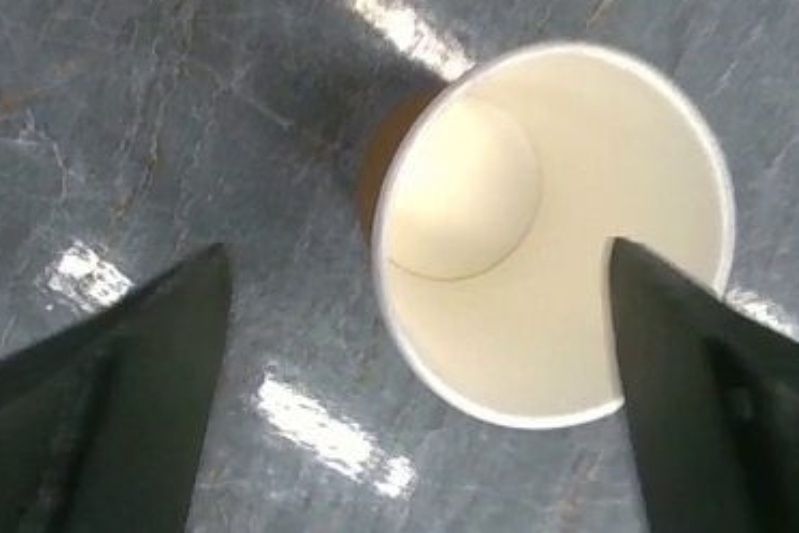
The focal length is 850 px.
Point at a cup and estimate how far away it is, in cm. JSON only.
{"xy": [503, 179], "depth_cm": 27.5}
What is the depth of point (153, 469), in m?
0.109
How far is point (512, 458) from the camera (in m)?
0.297
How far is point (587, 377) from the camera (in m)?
0.204
